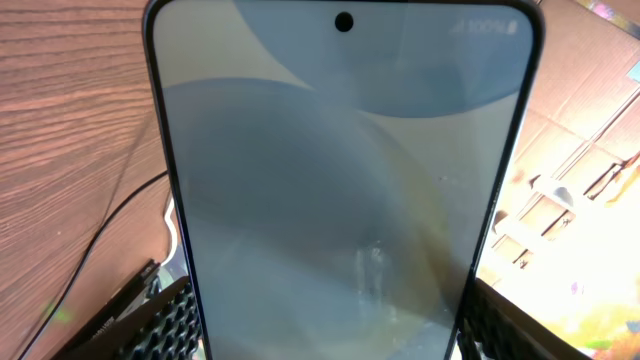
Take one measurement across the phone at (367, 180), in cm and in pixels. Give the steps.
Real size ≈ 7.5 cm
Endpoints: (171, 180), (501, 180)
Apparent size = 501 - 171 = 330 px
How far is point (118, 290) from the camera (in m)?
0.50
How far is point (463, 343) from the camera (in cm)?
9.0
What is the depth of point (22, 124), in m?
0.20
